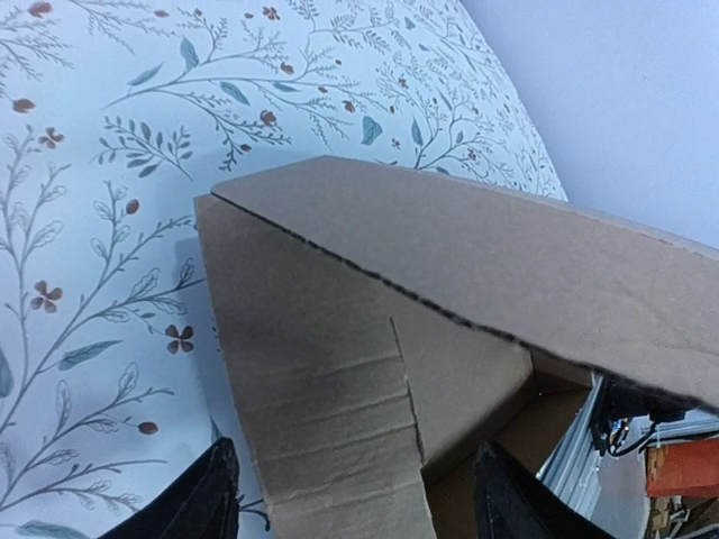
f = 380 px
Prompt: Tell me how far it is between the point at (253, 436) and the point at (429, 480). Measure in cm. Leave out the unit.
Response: 15.4

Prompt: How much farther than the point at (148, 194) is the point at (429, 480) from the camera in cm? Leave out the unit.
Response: 5.7

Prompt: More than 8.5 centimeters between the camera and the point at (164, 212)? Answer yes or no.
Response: Yes.

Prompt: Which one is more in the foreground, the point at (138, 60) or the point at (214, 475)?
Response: point at (214, 475)

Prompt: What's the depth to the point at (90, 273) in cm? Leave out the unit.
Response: 13.7

